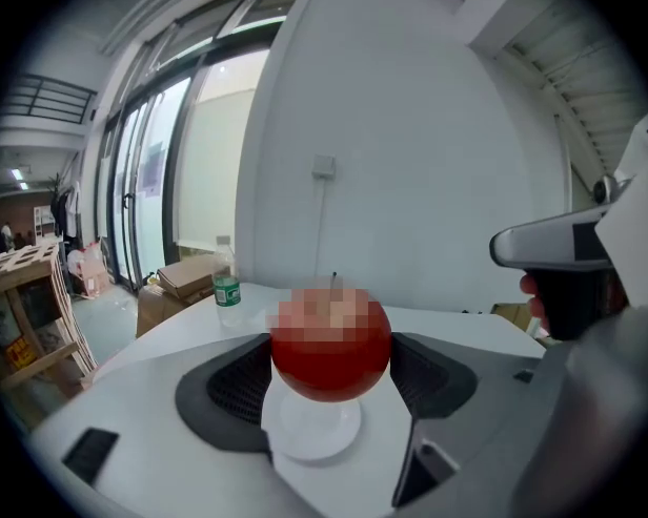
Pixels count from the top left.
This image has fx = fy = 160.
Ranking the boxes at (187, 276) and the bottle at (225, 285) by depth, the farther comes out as the boxes.
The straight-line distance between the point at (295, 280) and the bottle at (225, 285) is 0.367 m.
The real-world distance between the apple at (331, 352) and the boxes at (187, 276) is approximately 0.670 m.
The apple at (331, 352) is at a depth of 0.063 m.
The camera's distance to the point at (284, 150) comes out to 0.570 m.
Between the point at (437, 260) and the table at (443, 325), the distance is 0.285 m.
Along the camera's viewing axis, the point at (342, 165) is 0.568 m out.
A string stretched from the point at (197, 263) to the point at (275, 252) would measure 0.360 m.
